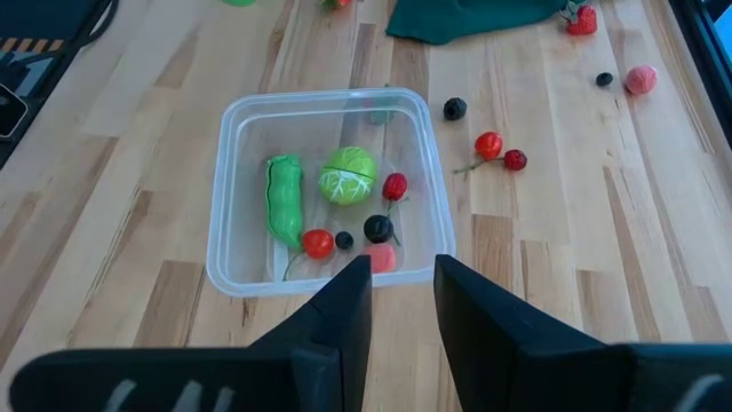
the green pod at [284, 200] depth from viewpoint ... 31.5 cm.
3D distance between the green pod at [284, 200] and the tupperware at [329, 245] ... 5.4 cm.
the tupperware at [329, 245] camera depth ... 31.4 cm.
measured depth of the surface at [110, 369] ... 3.5 cm.
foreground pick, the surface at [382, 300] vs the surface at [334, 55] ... The surface at [382, 300].
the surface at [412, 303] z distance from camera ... 31.0 cm.
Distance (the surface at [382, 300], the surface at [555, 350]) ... 26.2 cm.
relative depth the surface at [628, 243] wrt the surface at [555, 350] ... 28.4 cm.
